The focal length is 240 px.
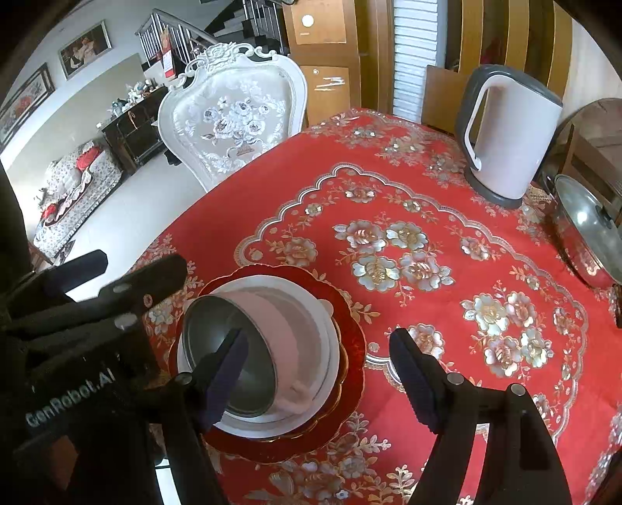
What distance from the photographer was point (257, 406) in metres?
0.16

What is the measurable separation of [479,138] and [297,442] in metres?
0.51

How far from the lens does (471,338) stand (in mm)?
234

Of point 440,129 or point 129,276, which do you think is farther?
point 440,129

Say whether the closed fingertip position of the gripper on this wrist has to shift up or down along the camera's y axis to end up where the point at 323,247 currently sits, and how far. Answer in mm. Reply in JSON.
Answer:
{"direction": "up", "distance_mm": 63}

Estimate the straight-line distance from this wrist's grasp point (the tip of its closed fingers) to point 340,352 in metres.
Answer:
0.08

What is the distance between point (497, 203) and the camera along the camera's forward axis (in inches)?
13.40

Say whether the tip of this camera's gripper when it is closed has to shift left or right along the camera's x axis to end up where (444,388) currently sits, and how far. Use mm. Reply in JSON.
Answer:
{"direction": "right", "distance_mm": 44}

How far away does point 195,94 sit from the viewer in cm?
51.7

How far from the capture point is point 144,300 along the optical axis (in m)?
0.07

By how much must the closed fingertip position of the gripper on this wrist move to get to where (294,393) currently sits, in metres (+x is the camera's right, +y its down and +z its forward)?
(-0.019, 0.062, 0.039)

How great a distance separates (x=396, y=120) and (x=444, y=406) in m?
0.67

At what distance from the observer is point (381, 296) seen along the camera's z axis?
0.28 meters

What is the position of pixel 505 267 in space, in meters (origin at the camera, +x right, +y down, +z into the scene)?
(0.281, 0.000, 0.276)

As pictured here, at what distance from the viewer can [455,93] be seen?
615mm

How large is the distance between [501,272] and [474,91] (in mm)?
271

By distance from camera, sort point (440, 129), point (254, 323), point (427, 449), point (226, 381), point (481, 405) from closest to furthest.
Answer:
point (481, 405)
point (226, 381)
point (254, 323)
point (427, 449)
point (440, 129)

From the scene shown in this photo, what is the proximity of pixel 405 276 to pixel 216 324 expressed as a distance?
22.5 cm

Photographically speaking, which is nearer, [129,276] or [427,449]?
[129,276]

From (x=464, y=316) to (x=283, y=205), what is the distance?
0.31 metres

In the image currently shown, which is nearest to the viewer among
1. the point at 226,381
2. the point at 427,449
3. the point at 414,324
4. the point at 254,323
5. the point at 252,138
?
the point at 226,381

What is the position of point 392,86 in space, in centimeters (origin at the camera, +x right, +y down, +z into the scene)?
(33.0, -79.7, 79.6)

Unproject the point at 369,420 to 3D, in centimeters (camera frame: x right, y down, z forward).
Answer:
(5.4, 15.8, 20.5)

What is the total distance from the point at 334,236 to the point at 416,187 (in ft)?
0.60

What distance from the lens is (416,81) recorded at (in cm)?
70.7

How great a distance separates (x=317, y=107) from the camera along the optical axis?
1.03 metres

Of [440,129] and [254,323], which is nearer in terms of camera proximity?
[254,323]
